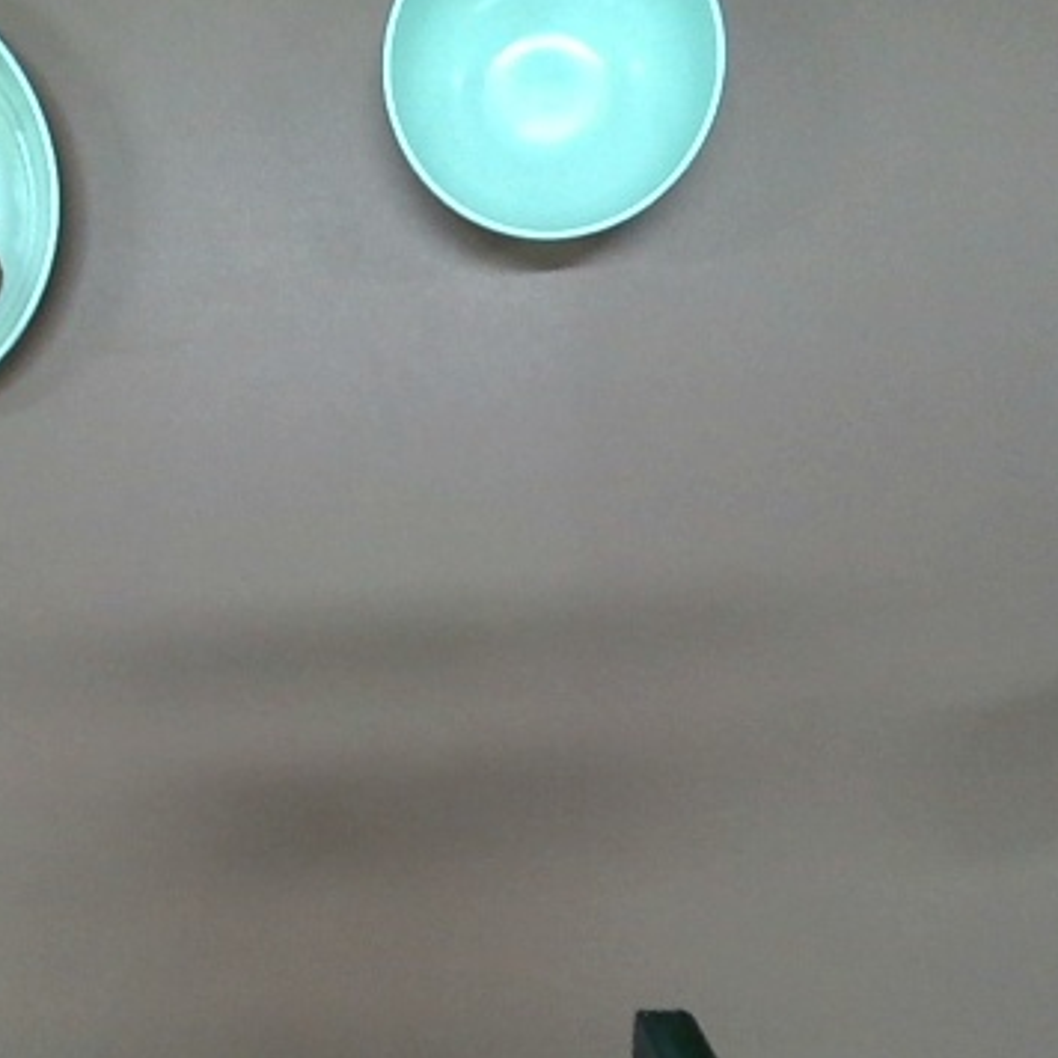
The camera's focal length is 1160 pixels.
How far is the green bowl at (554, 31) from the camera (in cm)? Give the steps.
Real span ≈ 13.4 cm
Opposite edges: (384, 60), (723, 60)
Apparent span = 723 − 384 = 339 px
Distance = focal length × real span / apparent span = 1160 × 13.4 / 339 = 45.9 cm
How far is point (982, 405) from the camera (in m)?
0.523
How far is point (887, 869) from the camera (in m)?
0.563
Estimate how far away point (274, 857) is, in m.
0.574
